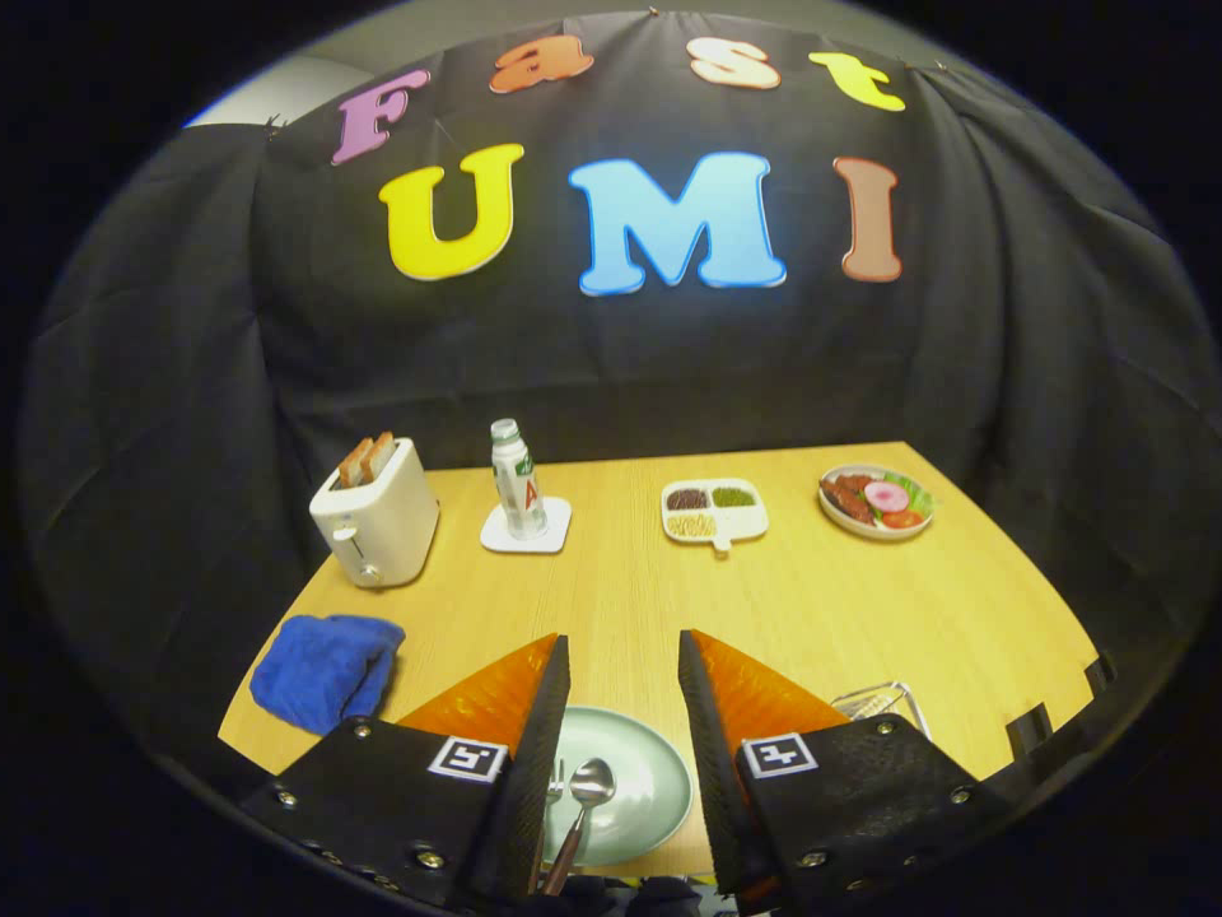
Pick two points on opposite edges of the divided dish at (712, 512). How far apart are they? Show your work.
Physical size ≈ 16.9 cm
Edge pixels: (661, 517), (768, 517)
Size in the image = 768 − 661 = 107 px
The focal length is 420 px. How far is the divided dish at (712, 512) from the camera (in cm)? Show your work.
Distance = focal length × physical size / size in the image = 420 × 16.9 / 107 = 66.3 cm
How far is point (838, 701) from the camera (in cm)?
32.4
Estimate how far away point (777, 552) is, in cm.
56.2
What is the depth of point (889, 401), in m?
0.81
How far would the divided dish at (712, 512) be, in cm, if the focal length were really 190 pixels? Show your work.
Distance = focal length × physical size / size in the image = 190 × 16.9 / 107 = 30.0 cm
